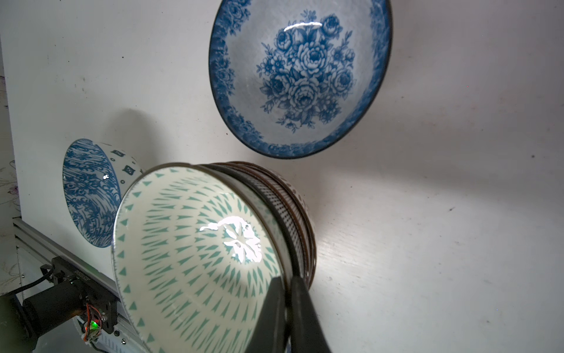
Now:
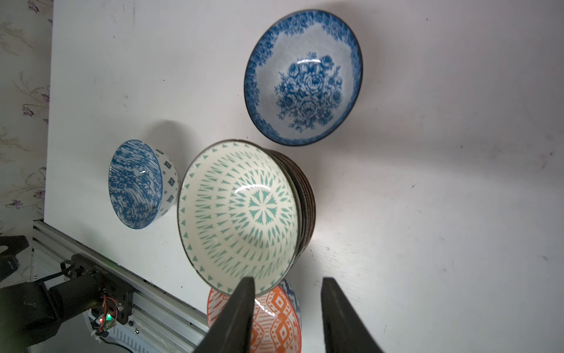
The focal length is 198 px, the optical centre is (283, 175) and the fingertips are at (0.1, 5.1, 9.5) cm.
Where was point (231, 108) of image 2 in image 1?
[204, 94]
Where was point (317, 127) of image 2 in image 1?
[317, 124]
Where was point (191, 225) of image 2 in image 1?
[136, 272]
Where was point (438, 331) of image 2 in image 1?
out of view
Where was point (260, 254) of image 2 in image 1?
[236, 307]
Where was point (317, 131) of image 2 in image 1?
[316, 133]
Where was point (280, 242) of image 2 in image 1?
[262, 293]
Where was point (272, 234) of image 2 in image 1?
[253, 279]
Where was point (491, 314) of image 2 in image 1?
out of view
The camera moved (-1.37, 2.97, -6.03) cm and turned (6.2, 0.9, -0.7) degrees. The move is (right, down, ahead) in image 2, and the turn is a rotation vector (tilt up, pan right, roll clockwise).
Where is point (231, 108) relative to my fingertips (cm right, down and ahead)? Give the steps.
Match in image 1: (204, 94)
Lens distortion: small
Without the rotation = (204, 94) rotated by (-6.2, -0.9, 0.7) degrees = (204, 117)
Shift in x = 204 - 231 = -27 px
Pixels from centre = 204 - 283 = -79 px
Depth = (focal length * move right - pixels from centre * move ahead) / shift = (198 * (-1.37) - (-79) * (-6.03)) / (-27) = (-271.26 - 476.37) / (-27) = -747.63 / (-27) = 27.7 cm
Right of the camera ~ -7.2 cm
Down from the camera ~ -8.7 cm
From the fingertips = (right, down, depth) - fingertips = (-7.2, -8.7, 27.7) - (0.1, 5.1, 9.5) = (-7.3, -13.8, 18.2) cm
Between the fingers? no
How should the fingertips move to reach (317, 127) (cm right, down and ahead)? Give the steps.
Match in image 1: (317, 124)
Lens distortion: small
Without the rotation = (317, 124) rotated by (-6.2, -0.9, 0.7) degrees = (314, 147)
Shift in y = 147 - 127 = 20 px
Pixels from centre = 147 - 175 = -28 px
Depth = (focal length * move down - pixels from centre * move ahead) / shift = (198 * 2.97 - (-28) * (-6.03)) / 20 = (588.06 - 168.84) / 20 = 419.22 / 20 = 21.0 cm
Right of the camera ~ 3.6 cm
Down from the camera ~ -4.7 cm
From the fingertips = (right, down, depth) - fingertips = (3.6, -4.7, 21.0) - (0.1, 5.1, 9.5) = (3.5, -9.8, 11.5) cm
Between the fingers? no
